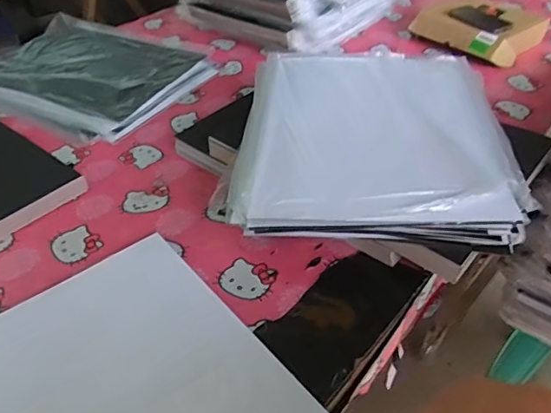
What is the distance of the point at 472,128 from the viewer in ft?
2.707

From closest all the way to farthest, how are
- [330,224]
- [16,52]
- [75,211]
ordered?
[330,224]
[75,211]
[16,52]

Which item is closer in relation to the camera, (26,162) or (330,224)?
(330,224)

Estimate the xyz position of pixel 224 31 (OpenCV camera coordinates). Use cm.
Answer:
(-15.6, -53.3, 151.5)

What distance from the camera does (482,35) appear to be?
1303mm

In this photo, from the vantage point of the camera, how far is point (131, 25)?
1638 millimetres

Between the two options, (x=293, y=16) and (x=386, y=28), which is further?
(x=386, y=28)

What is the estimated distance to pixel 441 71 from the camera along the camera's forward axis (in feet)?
3.248

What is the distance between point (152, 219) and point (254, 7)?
29.02 inches

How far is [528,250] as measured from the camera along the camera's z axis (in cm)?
99.4

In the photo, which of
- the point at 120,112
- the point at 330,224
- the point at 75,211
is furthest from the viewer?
the point at 120,112

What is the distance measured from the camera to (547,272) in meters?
0.982

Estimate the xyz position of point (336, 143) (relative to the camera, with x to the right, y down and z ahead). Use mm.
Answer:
(105, -109, 853)

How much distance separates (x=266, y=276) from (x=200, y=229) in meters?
0.164

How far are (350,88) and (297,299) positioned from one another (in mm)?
469

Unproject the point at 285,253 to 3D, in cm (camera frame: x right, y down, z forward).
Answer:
(1.7, 7.8, 81.5)

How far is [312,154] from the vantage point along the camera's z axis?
2.722 feet

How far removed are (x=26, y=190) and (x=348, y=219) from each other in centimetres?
117.4

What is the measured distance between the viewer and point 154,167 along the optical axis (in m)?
1.018

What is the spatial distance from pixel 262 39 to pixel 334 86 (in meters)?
0.474

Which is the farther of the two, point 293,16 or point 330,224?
point 293,16

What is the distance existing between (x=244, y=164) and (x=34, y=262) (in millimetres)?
382

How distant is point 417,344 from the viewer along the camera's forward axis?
5.446 feet
